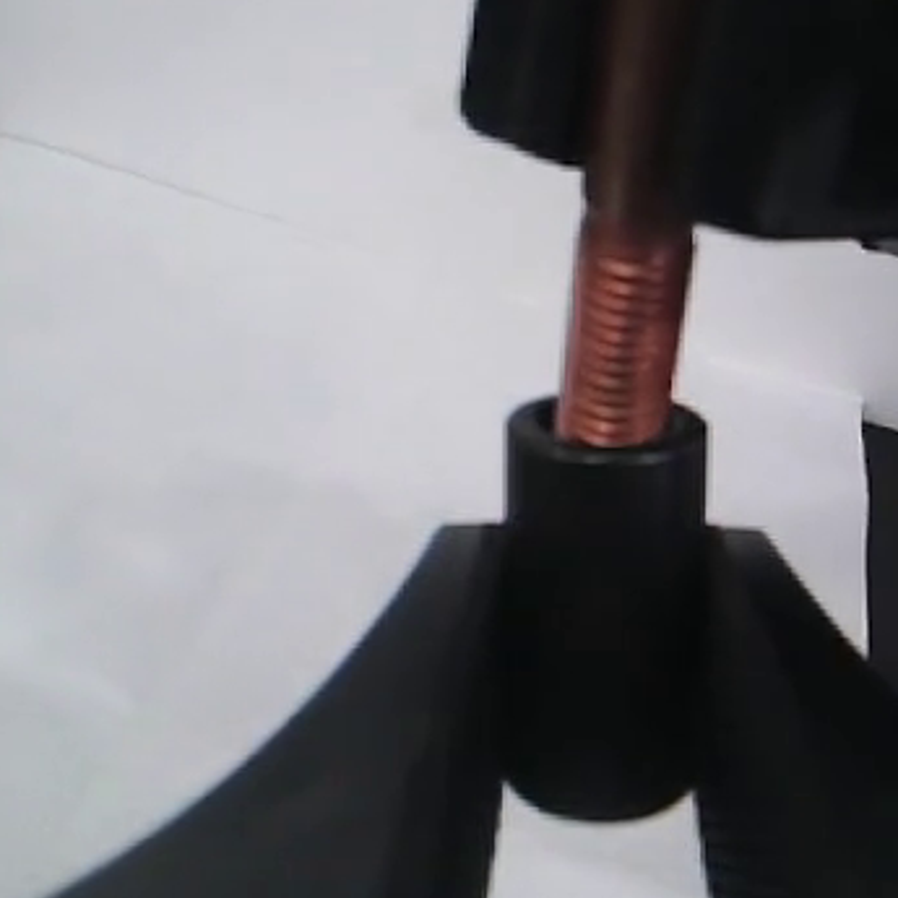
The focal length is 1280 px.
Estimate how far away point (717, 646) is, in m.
0.097
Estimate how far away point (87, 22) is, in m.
0.711
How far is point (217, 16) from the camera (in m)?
0.694
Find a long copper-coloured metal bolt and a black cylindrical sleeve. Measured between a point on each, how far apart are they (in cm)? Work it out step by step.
Long copper-coloured metal bolt: at (633, 300), depth ≈ 10.3 cm
Black cylindrical sleeve: at (605, 602), depth ≈ 10.4 cm
Gap in the image plane ≈ 2.5 cm
Depth gap = 10.4 − 10.3 = 0.1 cm
Straight-line distance = √(gap in the image plane² + depth gap²) = √(2.5² + 0.1²) = 2.5 cm
